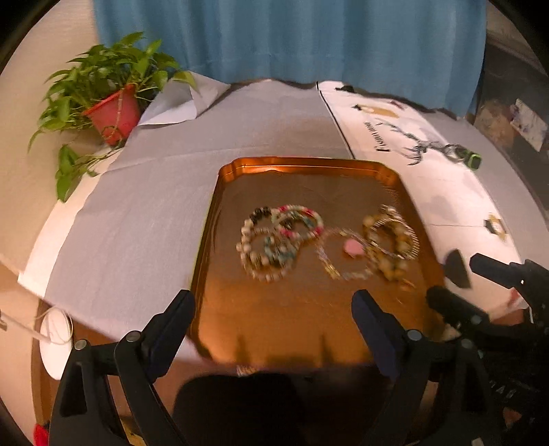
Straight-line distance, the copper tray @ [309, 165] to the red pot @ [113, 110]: 46 cm.
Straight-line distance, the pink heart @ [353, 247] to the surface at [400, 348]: 16 cm.
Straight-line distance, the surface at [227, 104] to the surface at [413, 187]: 48 cm.
